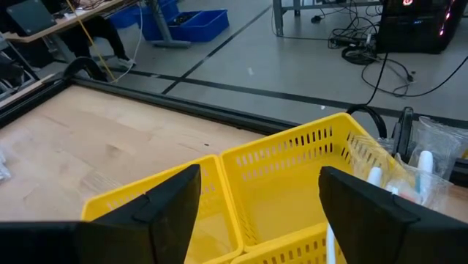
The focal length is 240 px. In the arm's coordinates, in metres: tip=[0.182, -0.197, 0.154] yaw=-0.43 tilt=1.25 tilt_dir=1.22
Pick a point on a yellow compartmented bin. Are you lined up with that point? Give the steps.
Yellow compartmented bin: pixel (215, 246)
Spot straight below the gripper: below the image
Error right in the image ≈ -0.069 m
Error up in the image ≈ 0.043 m
Image right, in the arm's axes = (cos(yaw), sin(yaw)) = (cos(-0.43), sin(-0.43)) = (0.909, -0.417)
Image up, in the arm's axes = (-sin(yaw), cos(yaw)) = (0.417, 0.909)
Move = error right × image right + error up × image up = -0.069 × (0.909, -0.417) + 0.043 × (0.417, 0.909) = (-0.045, 0.068) m
Target = tip + move = (0.182, -0.197) + (-0.045, 0.068) = (0.137, -0.129) m
Distance to move = √((-0.045)² + 0.068²) = 0.082 m
Lined up (within 0.02 m)? 0.082 ≥ 0.02, so no
